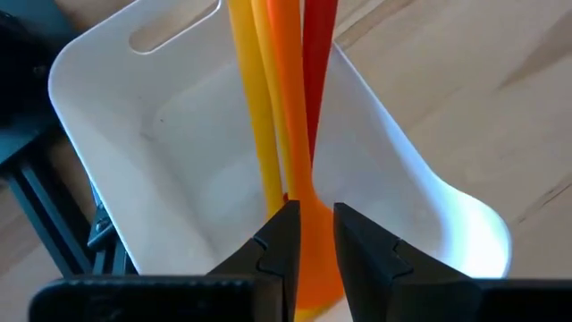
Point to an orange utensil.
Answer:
(286,107)

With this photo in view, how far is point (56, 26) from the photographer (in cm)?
21.5

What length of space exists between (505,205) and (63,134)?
32.4cm

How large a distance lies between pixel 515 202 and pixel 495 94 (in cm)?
7.5

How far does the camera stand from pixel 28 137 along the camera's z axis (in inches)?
7.96

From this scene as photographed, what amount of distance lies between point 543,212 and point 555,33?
0.414 ft

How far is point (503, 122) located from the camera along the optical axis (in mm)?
198

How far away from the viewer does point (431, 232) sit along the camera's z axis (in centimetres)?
19.2

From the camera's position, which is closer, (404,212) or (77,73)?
(77,73)

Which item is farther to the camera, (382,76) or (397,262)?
(382,76)

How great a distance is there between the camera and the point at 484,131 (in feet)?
0.65

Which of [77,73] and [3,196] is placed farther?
[3,196]

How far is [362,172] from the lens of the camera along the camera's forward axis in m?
0.20

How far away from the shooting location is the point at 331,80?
20.8 centimetres

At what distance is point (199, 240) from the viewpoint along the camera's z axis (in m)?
0.20

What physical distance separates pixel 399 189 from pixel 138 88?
0.19 m

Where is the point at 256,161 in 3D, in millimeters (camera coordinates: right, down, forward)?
(-22, -1, 206)

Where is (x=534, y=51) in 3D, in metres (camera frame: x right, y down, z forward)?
(0.174, -0.079, 0.202)
